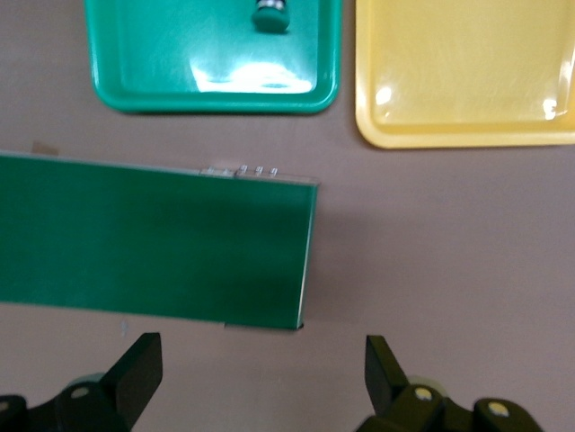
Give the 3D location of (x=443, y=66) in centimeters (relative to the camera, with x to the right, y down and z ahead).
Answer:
(16.6, -16.3, 37.3)

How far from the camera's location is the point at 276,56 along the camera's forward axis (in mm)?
371

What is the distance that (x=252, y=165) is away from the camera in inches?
15.53

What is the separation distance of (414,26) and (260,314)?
1.122 ft

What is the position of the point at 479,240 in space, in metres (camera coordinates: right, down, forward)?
(0.227, 0.028, 0.413)

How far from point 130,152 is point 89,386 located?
12.97 inches

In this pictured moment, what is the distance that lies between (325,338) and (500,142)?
11.89 inches

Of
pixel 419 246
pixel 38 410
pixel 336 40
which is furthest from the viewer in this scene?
pixel 419 246

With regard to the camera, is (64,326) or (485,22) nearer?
(485,22)

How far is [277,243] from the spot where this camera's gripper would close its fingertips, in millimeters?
181

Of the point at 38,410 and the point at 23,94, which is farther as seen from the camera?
the point at 23,94

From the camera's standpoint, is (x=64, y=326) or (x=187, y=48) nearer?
(x=187, y=48)

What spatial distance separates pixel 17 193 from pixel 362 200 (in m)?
0.35

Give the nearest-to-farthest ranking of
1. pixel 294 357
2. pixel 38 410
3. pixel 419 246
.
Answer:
pixel 38 410
pixel 419 246
pixel 294 357

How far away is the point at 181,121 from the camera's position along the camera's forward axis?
1.261 feet

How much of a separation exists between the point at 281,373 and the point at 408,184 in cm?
28.4

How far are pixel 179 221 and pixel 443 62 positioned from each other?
1.062ft

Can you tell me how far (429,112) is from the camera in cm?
38.2

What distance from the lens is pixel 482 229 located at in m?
0.41

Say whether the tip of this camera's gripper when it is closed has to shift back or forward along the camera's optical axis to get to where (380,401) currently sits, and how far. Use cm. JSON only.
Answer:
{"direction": "back", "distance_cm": 4.0}

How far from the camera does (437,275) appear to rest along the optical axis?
1.385 ft

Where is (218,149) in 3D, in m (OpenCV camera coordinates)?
(-0.080, -0.076, 0.391)

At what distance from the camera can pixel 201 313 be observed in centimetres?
35.3

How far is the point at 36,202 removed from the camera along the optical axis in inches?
12.95

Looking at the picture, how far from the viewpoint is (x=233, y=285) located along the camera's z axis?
1.143ft

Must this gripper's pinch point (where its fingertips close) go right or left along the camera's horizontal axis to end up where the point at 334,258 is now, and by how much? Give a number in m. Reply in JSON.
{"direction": "right", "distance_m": 0.065}

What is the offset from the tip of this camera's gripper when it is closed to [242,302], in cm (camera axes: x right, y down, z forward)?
(-3.7, 2.7, 18.8)
